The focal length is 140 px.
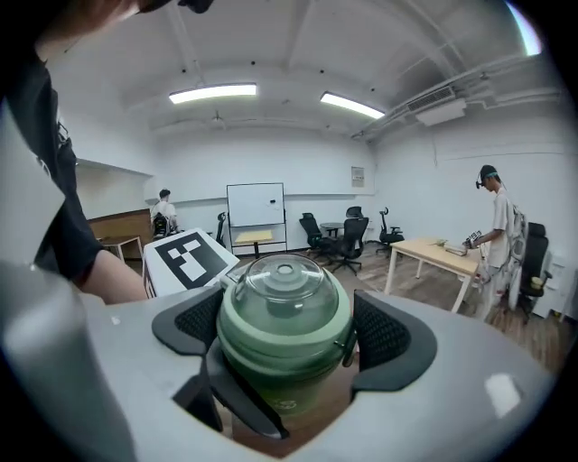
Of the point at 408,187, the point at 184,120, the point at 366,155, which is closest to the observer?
the point at 184,120

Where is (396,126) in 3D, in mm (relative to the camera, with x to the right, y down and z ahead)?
(2785, -2533, 2491)

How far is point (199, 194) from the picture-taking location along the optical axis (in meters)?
2.781

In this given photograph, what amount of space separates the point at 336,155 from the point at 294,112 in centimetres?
151.7

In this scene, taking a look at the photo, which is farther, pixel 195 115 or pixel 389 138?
pixel 389 138

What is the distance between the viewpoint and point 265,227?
10.460 ft

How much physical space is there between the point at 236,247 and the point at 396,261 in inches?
147.34

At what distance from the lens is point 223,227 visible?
9.837 ft

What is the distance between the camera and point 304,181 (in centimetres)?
323.2

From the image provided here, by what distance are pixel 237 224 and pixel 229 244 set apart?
56.9 cm

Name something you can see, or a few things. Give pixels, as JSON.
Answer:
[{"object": "pale green lid", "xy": [284, 330]}]

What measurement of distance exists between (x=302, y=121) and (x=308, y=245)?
303.3 centimetres

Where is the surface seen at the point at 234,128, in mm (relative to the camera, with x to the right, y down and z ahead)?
(-1252, -2253, 2675)

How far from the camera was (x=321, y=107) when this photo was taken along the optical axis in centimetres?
238.0

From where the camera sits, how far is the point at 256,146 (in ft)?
9.393

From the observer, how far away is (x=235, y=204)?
9.348 feet

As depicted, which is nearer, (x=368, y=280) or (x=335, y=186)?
(x=368, y=280)

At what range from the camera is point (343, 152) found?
329.7 cm
